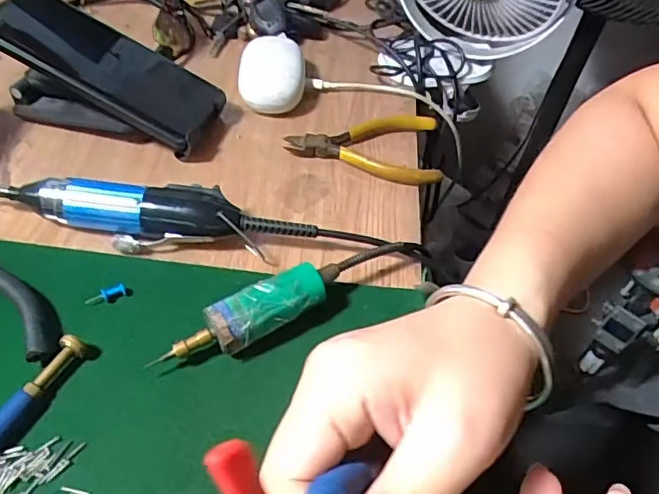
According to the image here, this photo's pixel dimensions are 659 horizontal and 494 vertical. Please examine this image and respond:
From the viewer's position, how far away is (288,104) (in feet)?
1.470

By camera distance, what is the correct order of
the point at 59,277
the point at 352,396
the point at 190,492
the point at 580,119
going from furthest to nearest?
the point at 59,277, the point at 580,119, the point at 190,492, the point at 352,396

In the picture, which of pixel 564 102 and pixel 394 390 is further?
pixel 564 102

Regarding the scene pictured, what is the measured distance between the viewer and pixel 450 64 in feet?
1.677

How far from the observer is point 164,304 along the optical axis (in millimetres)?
325

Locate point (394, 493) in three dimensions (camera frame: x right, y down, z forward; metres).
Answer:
(0.018, 0.070, 0.156)

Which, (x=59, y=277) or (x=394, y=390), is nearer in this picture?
(x=394, y=390)

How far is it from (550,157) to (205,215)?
0.667 feet

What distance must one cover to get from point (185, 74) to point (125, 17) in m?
0.181

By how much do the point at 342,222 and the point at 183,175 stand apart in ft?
0.407

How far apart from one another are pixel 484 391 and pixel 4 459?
225mm

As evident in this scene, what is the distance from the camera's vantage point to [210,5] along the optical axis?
569mm

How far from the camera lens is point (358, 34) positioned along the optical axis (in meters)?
0.563

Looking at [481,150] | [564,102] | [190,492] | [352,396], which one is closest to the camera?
[352,396]

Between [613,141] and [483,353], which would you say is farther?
[613,141]

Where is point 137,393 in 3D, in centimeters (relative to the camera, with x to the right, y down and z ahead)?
(-10.0, 7.6, 28.6)

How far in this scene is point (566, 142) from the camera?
0.281 m

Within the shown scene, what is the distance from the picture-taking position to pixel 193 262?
0.360 m

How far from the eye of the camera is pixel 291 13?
21.18 inches

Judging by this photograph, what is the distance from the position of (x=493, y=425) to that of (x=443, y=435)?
1.6cm

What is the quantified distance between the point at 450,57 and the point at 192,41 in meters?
0.252

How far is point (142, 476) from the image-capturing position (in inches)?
10.20

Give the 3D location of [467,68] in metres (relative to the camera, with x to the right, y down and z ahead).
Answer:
(0.130, -0.168, 0.515)
